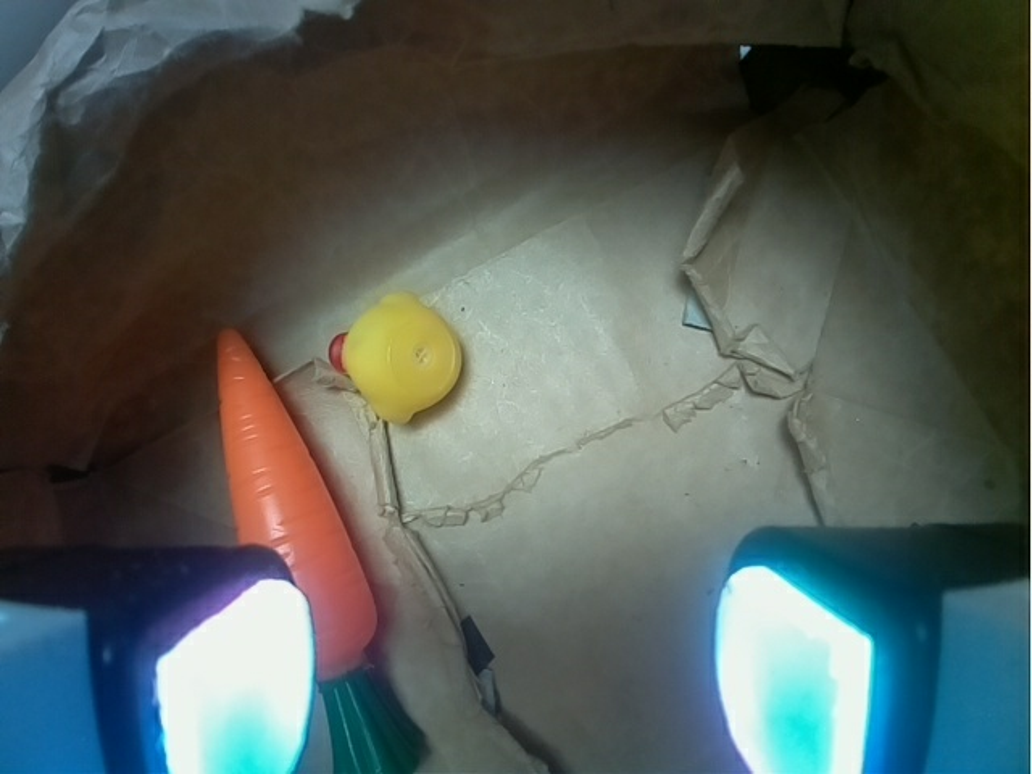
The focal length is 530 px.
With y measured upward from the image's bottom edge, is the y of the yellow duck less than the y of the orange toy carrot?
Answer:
No.
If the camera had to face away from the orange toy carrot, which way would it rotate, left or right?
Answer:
Right.
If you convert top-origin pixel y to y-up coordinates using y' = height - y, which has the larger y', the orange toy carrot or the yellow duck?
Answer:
The yellow duck.
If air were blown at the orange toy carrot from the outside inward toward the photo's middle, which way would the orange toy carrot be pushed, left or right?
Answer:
Right.
